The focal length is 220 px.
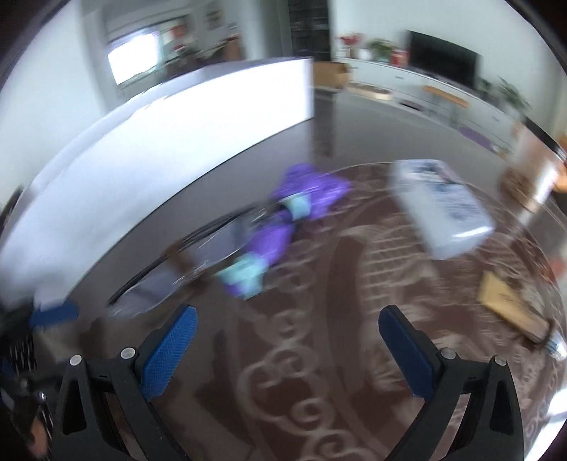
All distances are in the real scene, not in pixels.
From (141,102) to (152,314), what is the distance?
453 millimetres

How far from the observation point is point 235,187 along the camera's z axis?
0.207 m

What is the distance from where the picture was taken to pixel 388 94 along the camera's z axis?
5.933ft

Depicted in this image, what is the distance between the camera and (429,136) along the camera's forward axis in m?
0.265

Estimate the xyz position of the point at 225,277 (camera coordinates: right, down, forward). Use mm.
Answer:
(-38, 21, 130)

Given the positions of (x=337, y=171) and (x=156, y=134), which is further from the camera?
(x=337, y=171)

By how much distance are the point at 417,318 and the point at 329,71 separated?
279.7 centimetres

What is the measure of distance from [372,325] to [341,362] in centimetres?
2.9

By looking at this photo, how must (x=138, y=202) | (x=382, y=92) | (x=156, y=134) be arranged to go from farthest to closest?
1. (x=382, y=92)
2. (x=138, y=202)
3. (x=156, y=134)

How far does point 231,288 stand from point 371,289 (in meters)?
0.088

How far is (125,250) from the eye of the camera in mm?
172

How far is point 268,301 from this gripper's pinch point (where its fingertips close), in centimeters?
1.4

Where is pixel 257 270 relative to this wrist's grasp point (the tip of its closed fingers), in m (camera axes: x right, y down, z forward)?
(-0.019, -0.020, 0.002)

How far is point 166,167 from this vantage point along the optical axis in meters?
0.183

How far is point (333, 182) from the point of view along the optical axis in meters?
0.172

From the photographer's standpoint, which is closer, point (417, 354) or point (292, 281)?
point (417, 354)

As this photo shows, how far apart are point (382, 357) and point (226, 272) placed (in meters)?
0.107

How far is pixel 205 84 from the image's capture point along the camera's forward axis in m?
0.160

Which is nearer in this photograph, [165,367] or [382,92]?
[165,367]

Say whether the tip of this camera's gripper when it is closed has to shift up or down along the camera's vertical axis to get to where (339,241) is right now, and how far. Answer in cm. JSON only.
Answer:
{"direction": "up", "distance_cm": 3.8}

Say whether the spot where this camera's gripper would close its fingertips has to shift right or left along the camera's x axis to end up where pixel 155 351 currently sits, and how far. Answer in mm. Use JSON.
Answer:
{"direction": "left", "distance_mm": 51}

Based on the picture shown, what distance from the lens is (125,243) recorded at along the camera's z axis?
17.8 cm

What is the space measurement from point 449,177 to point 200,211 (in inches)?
9.08

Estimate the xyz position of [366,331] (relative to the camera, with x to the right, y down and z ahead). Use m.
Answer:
(0.047, 0.052, 0.117)

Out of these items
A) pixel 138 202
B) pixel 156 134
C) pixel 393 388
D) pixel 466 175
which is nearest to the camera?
pixel 393 388

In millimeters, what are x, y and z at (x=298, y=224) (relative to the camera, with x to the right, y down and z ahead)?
(9, -14, 170)

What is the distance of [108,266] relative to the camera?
0.162 meters
